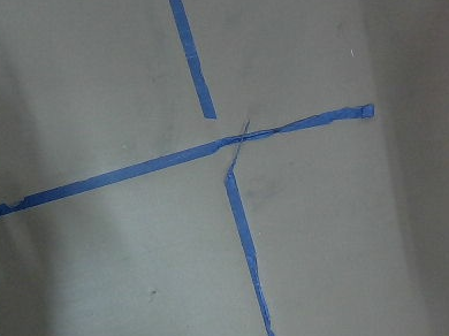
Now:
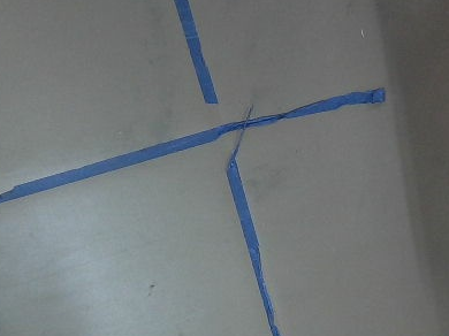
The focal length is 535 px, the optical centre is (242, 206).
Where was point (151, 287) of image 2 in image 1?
[153, 293]
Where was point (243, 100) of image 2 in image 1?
[240, 115]
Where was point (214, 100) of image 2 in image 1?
[213, 116]
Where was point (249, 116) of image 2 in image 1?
[246, 131]
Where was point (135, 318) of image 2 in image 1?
[137, 323]
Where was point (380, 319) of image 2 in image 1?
[372, 324]
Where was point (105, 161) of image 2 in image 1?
[110, 173]
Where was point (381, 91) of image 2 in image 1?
[370, 107]
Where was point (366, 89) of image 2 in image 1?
[356, 105]
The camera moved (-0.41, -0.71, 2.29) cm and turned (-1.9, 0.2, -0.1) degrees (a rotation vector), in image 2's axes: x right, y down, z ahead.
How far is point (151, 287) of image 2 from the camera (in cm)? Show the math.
Same point in image 1: (153, 293)
Lens distortion: small
Corrected for the turn = (153, 293) rotated by (1.9, -0.2, 0.1) degrees = (151, 275)
Shift in y = 275 - 287 = -12 px
Pixels from centre = 275 - 206 = 69 px
Depth = (focal length * move down - pixels from centre * move ahead) / shift = (535 * (-0.71) - 69 * 2.29) / (-12) = (-379.85 - 158.01) / (-12) = -537.86 / (-12) = 44.8 cm
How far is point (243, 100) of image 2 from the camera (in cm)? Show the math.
Same point in image 1: (240, 115)
Lens distortion: small
Corrected for the turn = (240, 115) rotated by (1.9, -0.2, 0.1) degrees = (238, 97)
Shift in x = 238 - 243 = -5 px, too small to triangulate
Depth ≈ 42.2 cm
